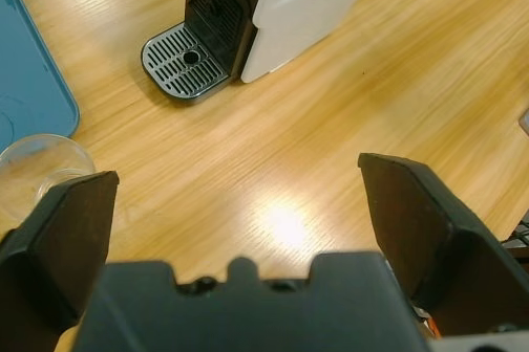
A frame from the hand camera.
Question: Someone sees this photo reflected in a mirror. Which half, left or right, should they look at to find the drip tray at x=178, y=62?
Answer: right

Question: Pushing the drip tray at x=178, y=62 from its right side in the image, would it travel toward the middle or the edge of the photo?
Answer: the edge

